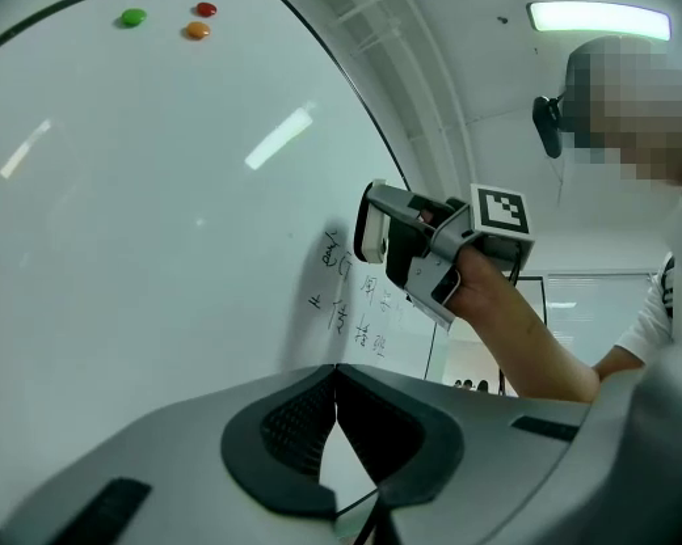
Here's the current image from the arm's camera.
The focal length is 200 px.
Question: Camera distance of the surface at (252,307)? Use millimetres. Just the number.
Answer: 190

Question: Give the depth of the surface at (447,244) relative to the camera. Use millimetres. Just the number.
Answer: 180

Question: Which is further off, the surface at (315,152) or the surface at (382,121)?
Answer: surface at (382,121)

Question: Is the surface at (211,193) nearer the camera than the surface at (428,161), or is it the reverse?
Answer: surface at (211,193)

Question: Check whether the distance from the camera to the surface at (247,258) exceeds 140 millimeters.
Answer: Yes

Question: How far apart, point to point, are the surface at (315,152) and the surface at (211,193)? Use millimetres. Just the number.
Answer: 172

Question: Not the pixel distance, the real one: how far is the surface at (447,244) from the surface at (252,307)? Use millimetres. Just the number.
Answer: 204

